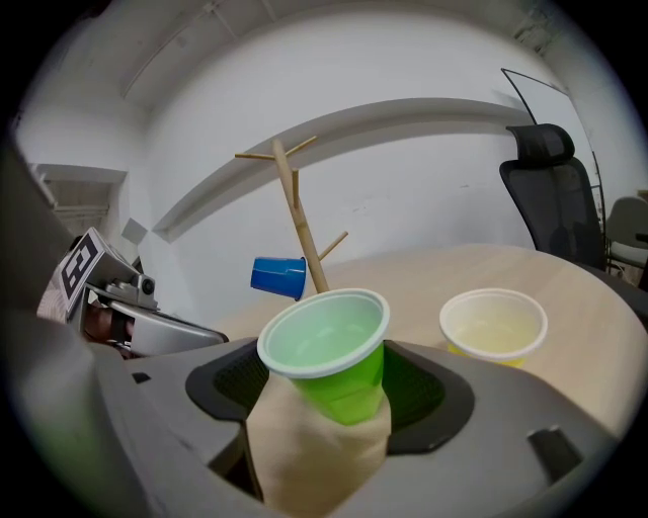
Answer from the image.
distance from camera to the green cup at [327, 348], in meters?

0.110

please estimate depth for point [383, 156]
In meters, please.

0.706

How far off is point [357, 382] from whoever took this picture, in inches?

3.0

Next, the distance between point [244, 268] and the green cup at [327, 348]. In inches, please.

39.0

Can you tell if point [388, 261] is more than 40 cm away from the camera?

yes

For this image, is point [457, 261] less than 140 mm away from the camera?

no

